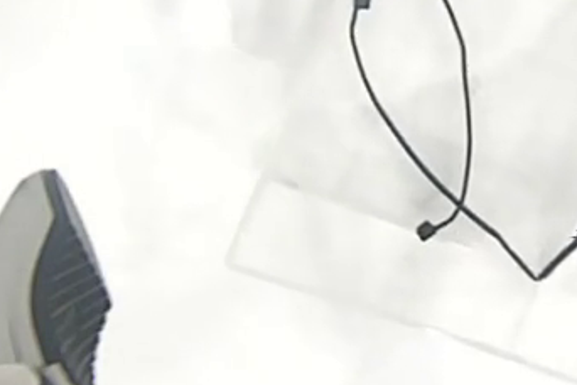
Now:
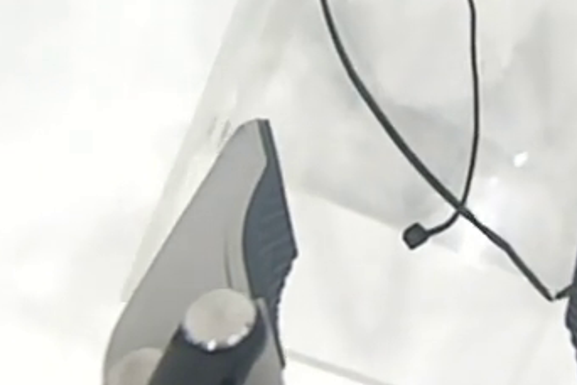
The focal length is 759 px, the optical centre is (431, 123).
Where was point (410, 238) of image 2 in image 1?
[422, 234]
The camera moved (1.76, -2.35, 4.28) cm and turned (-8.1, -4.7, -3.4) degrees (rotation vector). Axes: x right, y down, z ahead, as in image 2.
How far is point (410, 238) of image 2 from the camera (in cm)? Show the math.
Same point in image 1: (422, 234)
Lens distortion: small
Without the rotation = (422, 234) rotated by (8.1, 4.7, 3.4) degrees = (481, 127)
Disparity in y = 127 - 238 = -111 px
Pixels from centre = 127 - 123 = 4 px
Depth = (focal length · move down - pixels from centre · move ahead) / disparity = (759 · (-2.35) - 4 · 4.28) / (-111) = (-1783.65 - 17.12) / (-111) = -1800.77 / (-111) = 16.2 cm
